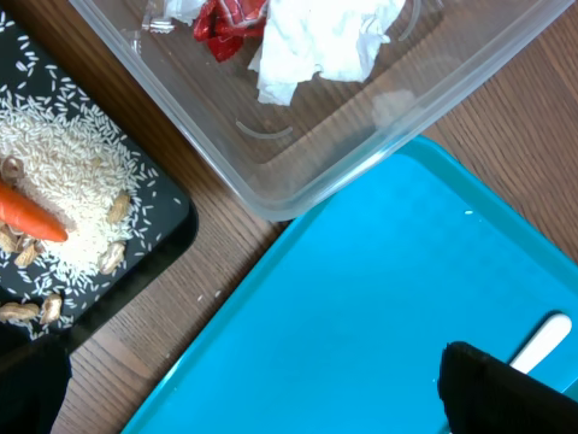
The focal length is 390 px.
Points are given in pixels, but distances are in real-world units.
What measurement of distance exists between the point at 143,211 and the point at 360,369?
212 millimetres

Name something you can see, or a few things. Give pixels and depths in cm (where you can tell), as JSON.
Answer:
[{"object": "flat black tray", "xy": [170, 217], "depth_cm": 27.2}, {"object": "clear rectangular plastic tub", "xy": [375, 138]}]

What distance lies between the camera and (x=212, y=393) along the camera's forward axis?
31.2 cm

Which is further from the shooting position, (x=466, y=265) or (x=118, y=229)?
(x=466, y=265)

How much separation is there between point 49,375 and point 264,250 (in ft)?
0.687

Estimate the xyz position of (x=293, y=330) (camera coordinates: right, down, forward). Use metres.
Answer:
(0.003, 0.089, 0.307)

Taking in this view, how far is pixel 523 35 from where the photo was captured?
17.4cm

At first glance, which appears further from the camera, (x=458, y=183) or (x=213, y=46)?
(x=458, y=183)

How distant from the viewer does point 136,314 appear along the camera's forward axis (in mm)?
289

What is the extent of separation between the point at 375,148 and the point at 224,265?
0.504 ft

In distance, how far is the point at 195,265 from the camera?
28.6 centimetres

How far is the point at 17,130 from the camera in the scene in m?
0.237

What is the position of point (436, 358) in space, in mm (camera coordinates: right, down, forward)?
(120, 116, 330)

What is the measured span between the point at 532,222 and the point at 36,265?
1.211ft

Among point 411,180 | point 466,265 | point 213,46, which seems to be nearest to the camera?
point 213,46

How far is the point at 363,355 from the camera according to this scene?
1.051 feet

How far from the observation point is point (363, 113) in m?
0.274

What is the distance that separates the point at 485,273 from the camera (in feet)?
1.034
